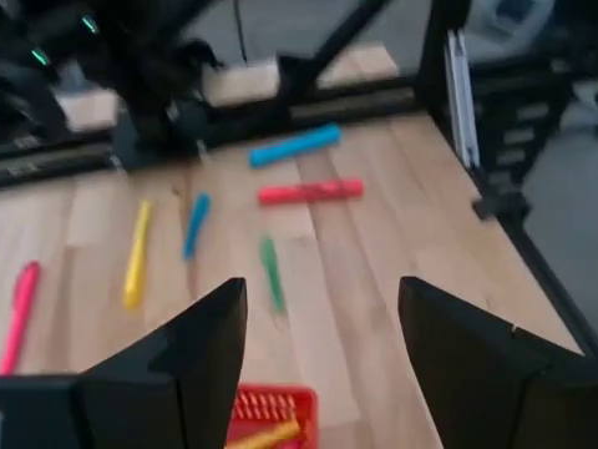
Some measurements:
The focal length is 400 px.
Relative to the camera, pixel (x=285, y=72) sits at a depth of 598 millimetres.
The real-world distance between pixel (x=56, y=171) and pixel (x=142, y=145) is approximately 119 millimetres.
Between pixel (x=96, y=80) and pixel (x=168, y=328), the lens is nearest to pixel (x=168, y=328).
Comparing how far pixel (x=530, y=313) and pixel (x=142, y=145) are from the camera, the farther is pixel (x=142, y=145).
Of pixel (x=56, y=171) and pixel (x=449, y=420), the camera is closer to pixel (x=449, y=420).
